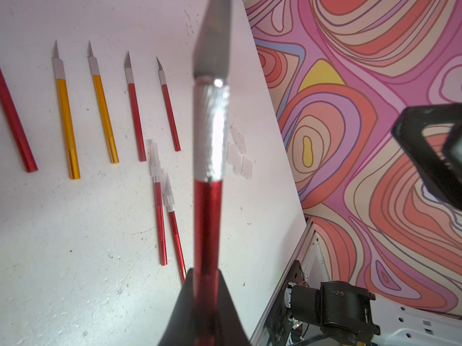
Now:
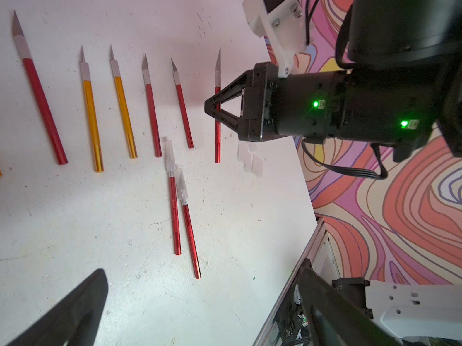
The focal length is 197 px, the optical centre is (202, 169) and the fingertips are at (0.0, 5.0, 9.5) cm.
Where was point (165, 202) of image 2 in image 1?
[150, 210]
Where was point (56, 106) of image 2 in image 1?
[25, 107]
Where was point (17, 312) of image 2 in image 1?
out of view
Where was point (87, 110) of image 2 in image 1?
[61, 111]
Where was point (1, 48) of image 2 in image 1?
out of view
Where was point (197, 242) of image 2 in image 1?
[184, 250]
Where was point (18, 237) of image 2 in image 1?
out of view
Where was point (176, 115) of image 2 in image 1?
[161, 117]
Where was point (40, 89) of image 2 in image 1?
[4, 88]
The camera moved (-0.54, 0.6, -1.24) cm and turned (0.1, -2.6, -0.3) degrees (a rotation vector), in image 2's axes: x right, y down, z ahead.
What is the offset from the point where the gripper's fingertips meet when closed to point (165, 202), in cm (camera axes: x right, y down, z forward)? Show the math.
Match in image 1: (150, 210)
Lens distortion: small
Corrected for the turn = (150, 210) rotated by (-0.1, 2.6, 0.3) degrees = (159, 210)
Shift in y = 210 - 202 = 8 px, too small to triangulate
Depth by eye ~ 25.5 cm
Right of the camera ~ -4.8 cm
Down from the camera ~ 4.0 cm
Offset = (right, down, depth) - fingertips = (-4.8, 4.0, 25.5) - (0.0, 5.0, 9.5) = (-4.8, -1.0, 16.0) cm
Is that point where the fingertips would close? no
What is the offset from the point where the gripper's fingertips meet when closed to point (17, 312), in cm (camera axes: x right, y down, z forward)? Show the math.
Match in image 1: out of view, so can't triangulate
Depth by eye ~ 14.9 cm
Right of the camera ~ -14.1 cm
Down from the camera ~ 10.2 cm
Offset = (right, down, depth) - fingertips = (-14.1, 10.2, 14.9) - (0.0, 5.0, 9.5) = (-14.1, 5.2, 5.4) cm
Is that point where the fingertips would close? no
